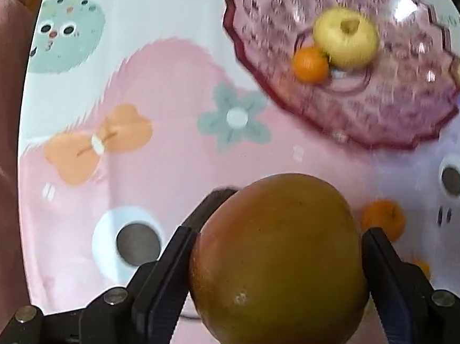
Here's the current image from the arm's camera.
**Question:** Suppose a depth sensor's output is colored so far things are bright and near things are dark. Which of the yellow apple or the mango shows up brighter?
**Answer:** the yellow apple

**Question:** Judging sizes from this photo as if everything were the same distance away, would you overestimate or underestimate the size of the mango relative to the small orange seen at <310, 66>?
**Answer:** overestimate

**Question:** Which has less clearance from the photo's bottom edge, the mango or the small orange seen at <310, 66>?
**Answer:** the mango

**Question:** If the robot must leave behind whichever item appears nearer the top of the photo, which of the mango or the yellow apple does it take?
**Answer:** the mango

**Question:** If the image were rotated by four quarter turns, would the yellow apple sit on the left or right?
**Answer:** right

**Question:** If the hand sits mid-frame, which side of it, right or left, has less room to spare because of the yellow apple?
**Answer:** right

